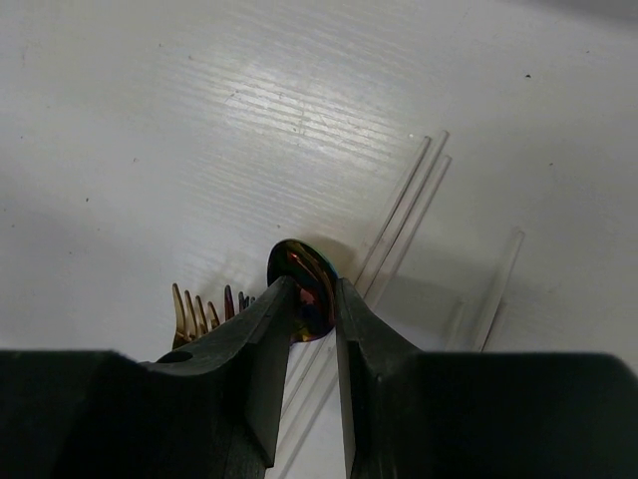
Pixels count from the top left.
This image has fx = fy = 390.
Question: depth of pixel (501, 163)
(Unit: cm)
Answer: 15.2 centimetres

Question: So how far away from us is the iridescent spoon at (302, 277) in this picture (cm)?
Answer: 16.7 centimetres

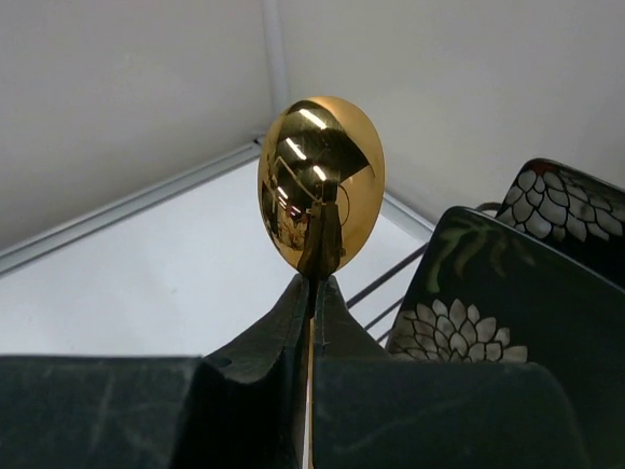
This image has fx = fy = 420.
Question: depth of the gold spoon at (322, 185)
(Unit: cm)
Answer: 12.4 centimetres

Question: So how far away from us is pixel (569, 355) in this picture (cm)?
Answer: 23.6 centimetres

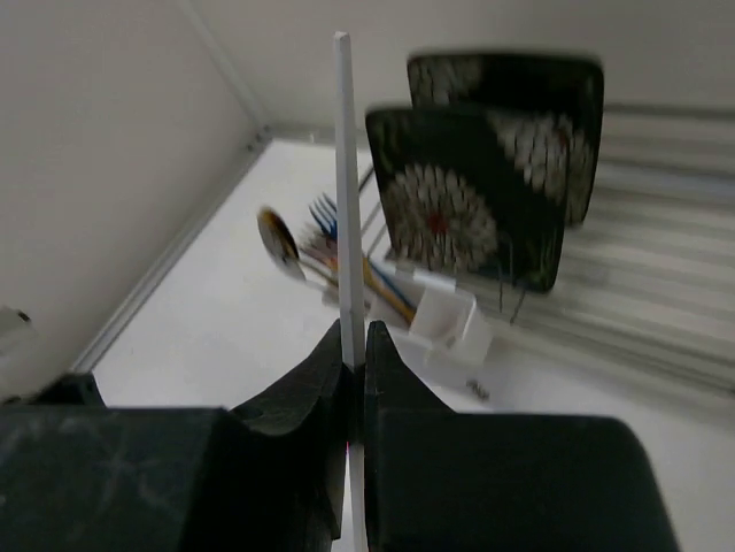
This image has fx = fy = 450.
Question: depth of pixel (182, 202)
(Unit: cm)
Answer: 84.2 centimetres

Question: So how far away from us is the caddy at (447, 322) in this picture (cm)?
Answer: 40.9 centimetres

